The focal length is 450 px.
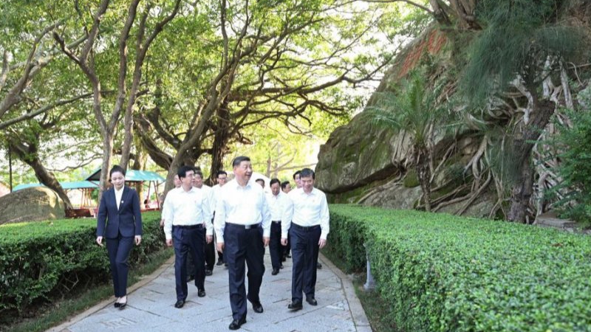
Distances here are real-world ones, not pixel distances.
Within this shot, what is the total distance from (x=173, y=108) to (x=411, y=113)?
9.12 meters

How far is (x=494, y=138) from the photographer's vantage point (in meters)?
8.73

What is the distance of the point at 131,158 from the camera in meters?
22.1

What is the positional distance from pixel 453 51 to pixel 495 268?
801 cm

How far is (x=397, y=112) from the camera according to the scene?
8.07 meters

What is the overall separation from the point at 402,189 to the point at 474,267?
878 centimetres

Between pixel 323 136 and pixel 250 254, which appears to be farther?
pixel 323 136

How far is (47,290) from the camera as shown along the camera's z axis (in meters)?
4.62

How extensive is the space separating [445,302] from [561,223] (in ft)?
14.6

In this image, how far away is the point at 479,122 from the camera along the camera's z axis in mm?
8665

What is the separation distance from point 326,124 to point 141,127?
7.59m

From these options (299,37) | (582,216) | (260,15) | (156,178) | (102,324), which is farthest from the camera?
(156,178)

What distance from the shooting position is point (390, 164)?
39.9ft

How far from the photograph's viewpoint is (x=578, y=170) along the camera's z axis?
488 cm

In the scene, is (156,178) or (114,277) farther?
(156,178)

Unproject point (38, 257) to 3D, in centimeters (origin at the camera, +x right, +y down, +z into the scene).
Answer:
(-261, 94, 459)

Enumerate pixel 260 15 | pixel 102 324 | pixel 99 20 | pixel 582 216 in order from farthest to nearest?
pixel 260 15, pixel 99 20, pixel 582 216, pixel 102 324

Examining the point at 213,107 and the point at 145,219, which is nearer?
the point at 145,219

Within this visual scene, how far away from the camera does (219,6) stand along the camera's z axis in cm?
1104

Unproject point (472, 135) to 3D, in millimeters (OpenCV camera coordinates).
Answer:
(3777, -653, 9744)

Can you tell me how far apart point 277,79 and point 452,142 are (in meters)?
8.62

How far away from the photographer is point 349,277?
260 inches

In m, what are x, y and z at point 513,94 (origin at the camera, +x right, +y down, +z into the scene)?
(3.81, -1.24, 7.98)
